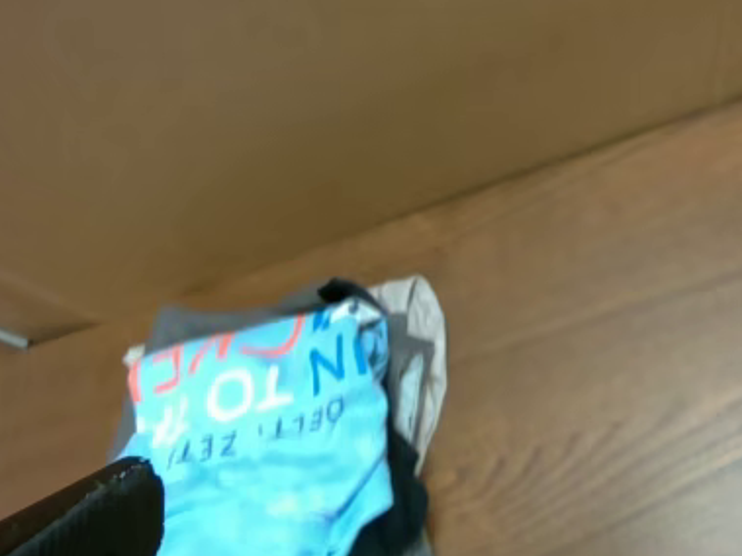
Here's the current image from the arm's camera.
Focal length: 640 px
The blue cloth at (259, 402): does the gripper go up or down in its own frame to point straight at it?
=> down
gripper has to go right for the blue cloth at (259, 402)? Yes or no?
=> no
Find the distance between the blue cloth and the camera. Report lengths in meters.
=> 0.431 m
